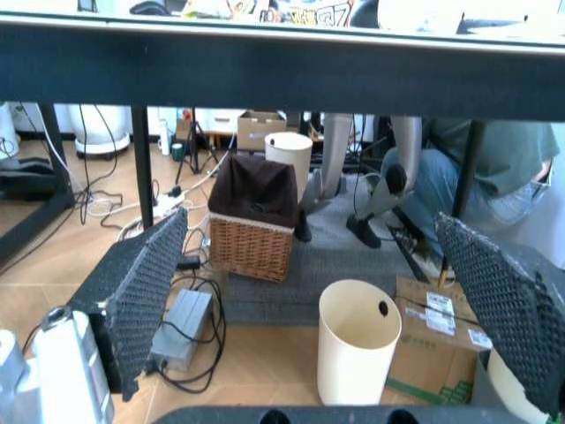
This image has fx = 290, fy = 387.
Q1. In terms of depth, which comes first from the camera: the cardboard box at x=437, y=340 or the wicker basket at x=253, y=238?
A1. cardboard box

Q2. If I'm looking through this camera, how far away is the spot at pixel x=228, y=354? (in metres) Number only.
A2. 1.006

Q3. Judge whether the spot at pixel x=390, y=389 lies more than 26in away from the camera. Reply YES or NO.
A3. YES.

